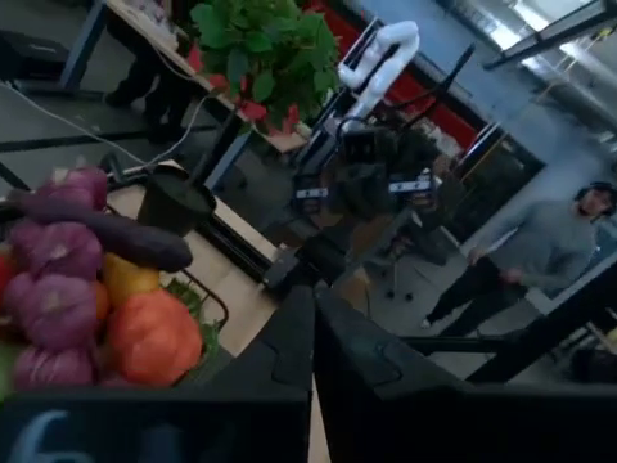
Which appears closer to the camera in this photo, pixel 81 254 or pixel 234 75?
pixel 81 254

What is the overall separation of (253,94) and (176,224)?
0.239 meters

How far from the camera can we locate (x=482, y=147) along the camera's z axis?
484.4cm

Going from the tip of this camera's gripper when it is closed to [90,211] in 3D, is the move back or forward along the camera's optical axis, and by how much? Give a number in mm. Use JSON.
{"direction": "forward", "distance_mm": 219}

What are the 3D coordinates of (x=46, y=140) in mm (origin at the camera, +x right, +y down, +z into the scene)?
(-1518, -527, 2287)

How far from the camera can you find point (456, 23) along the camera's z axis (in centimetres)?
465.1

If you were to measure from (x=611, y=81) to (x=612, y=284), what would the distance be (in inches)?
181.44

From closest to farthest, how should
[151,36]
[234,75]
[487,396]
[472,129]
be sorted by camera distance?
[487,396] < [234,75] < [151,36] < [472,129]

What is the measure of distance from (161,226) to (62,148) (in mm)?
2140

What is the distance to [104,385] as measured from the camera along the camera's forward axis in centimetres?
28.9

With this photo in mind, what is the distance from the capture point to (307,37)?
572mm

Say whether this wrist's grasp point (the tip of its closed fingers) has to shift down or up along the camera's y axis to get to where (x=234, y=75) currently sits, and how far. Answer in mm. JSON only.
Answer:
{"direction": "up", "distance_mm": 229}

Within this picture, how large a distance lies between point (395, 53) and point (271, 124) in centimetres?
225.4

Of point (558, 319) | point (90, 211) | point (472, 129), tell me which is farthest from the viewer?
point (472, 129)

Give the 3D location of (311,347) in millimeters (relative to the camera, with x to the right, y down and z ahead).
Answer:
(0, 20, 72)

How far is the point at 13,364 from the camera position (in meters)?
0.263

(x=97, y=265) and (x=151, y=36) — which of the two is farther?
(x=151, y=36)

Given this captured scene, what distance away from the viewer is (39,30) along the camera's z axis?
3239mm

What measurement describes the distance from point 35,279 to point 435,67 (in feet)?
16.754

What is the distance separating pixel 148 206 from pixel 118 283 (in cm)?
31.3

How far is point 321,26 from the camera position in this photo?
23.02 inches

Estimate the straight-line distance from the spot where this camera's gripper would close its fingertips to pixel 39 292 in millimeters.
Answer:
233

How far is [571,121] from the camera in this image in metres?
4.626

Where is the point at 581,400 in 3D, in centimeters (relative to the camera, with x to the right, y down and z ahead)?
(2.4, 1.5, 3.8)

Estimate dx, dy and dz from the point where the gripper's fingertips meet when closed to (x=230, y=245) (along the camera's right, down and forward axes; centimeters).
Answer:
(-15.6, 0.7, 70.4)

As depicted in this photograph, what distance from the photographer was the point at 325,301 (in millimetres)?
94

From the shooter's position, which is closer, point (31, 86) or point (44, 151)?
point (44, 151)
